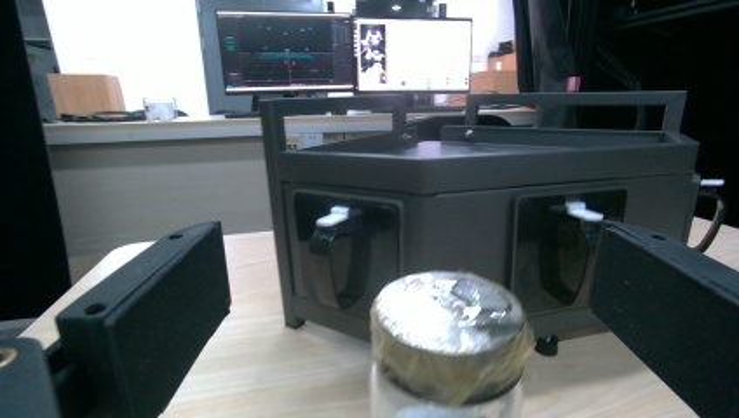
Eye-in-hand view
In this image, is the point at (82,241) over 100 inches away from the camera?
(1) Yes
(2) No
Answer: (2) No
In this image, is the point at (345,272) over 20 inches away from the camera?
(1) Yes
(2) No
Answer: (2) No
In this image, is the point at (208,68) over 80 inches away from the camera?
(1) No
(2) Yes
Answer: (2) Yes
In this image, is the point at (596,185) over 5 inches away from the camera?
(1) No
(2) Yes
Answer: (2) Yes
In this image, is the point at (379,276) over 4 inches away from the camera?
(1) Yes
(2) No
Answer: (1) Yes
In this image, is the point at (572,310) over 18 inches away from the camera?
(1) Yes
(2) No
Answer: (2) No
